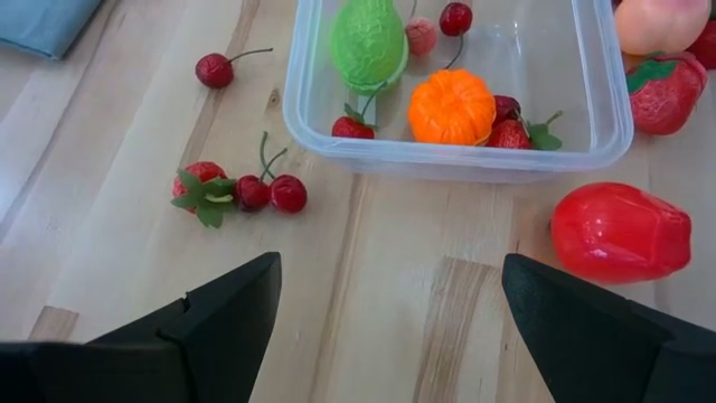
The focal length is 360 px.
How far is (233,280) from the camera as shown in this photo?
84 mm

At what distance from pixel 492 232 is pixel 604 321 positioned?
161 mm

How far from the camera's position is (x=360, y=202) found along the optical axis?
231 mm

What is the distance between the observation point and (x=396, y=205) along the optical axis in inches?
9.07

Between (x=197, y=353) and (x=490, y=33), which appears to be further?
(x=490, y=33)

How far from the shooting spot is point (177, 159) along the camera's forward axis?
9.48 inches

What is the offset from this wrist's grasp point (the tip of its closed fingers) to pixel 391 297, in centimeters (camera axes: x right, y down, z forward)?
(0.7, 3.5, 10.3)

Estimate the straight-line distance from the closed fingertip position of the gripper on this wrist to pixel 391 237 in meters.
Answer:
0.11

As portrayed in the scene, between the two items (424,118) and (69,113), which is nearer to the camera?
(424,118)

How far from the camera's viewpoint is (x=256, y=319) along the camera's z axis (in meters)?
0.09

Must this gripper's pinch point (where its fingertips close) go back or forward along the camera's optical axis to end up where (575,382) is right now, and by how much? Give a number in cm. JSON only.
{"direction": "back", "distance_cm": 3.3}

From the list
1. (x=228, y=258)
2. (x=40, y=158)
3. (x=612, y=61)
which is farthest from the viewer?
(x=40, y=158)

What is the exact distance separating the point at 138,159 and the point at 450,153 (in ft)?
0.67

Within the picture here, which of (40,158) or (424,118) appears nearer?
(424,118)

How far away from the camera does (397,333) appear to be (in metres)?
0.21

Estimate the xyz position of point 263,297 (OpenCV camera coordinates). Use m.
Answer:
(-0.024, 0.023, 0.090)

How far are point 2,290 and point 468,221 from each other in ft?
0.93

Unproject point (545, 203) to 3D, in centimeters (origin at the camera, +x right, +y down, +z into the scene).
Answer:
(11.8, -0.1, 23.1)

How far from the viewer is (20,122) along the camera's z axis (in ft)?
0.82

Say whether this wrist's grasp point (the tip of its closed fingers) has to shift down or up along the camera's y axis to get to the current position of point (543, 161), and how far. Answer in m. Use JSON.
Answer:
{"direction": "up", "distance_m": 0.039}

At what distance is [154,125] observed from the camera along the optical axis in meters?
0.25

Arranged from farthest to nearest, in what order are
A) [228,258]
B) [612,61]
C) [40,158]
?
[40,158] → [228,258] → [612,61]

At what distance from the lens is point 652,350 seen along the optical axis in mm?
58

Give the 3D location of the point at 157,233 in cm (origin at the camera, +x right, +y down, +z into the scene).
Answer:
(-12.7, 1.8, 22.4)

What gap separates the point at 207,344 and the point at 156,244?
0.19 m

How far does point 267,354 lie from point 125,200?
135 mm

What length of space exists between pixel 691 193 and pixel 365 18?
0.778 feet
